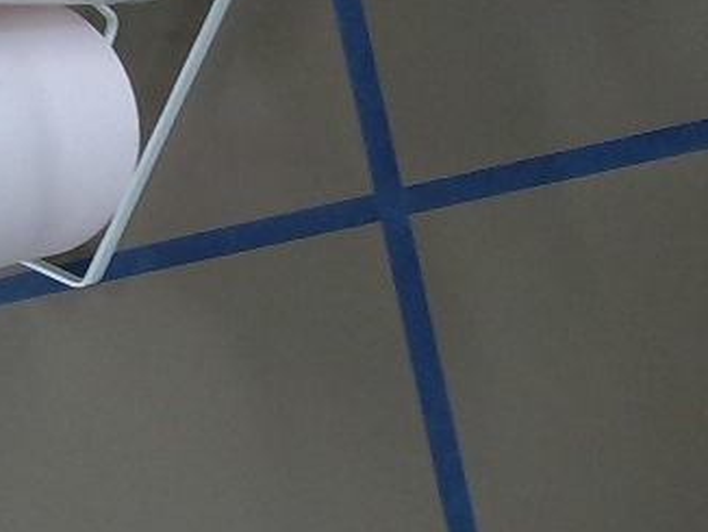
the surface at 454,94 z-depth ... 35 cm
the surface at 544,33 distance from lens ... 35 cm
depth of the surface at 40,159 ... 22 cm
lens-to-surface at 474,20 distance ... 35 cm
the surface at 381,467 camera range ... 36 cm
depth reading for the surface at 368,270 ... 35 cm
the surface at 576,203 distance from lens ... 35 cm
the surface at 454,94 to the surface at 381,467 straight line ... 13 cm
